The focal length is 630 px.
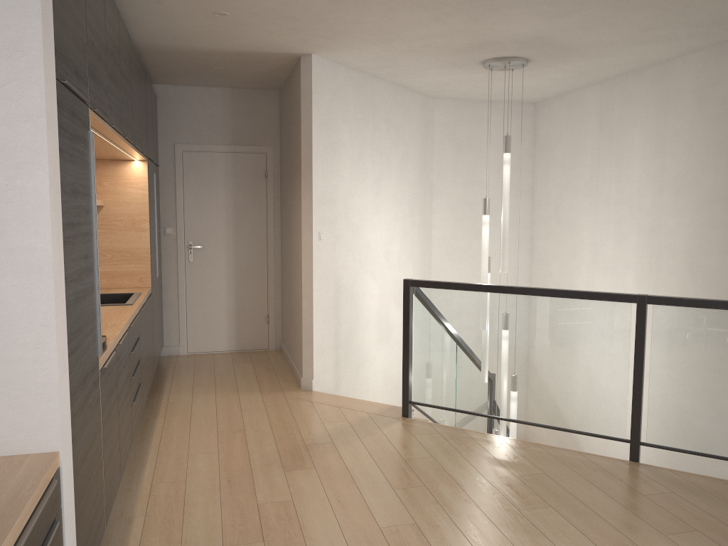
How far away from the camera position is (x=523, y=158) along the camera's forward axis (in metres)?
7.18

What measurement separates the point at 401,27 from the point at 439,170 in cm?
285

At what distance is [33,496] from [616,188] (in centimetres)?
539

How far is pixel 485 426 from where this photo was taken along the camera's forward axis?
604 cm

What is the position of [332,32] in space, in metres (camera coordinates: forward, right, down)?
(4.32, -0.22, -1.65)

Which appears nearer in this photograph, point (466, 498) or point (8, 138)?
point (8, 138)

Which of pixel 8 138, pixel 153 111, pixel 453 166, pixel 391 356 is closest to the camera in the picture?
pixel 8 138

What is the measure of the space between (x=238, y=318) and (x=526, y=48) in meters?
3.80

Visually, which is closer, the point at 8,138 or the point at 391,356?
the point at 8,138

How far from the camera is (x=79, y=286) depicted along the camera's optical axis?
2271 millimetres

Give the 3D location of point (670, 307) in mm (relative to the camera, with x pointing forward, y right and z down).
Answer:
(3608, 1752, 197)

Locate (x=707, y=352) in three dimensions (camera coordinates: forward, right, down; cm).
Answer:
(353, 192, 45)

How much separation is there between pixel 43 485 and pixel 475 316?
9.80 feet

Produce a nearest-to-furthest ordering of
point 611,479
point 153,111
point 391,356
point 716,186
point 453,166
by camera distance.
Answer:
1. point 611,479
2. point 716,186
3. point 153,111
4. point 391,356
5. point 453,166

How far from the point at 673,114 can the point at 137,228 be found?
4.40m

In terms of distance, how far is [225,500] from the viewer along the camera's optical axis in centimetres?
324

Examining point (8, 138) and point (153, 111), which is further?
point (153, 111)

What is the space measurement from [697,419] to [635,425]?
0.33m

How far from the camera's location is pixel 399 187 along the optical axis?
20.6 feet

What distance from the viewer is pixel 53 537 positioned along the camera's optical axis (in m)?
1.84

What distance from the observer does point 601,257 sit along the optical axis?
6.01 m

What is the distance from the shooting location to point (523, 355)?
408 cm

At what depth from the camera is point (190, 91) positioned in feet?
20.5
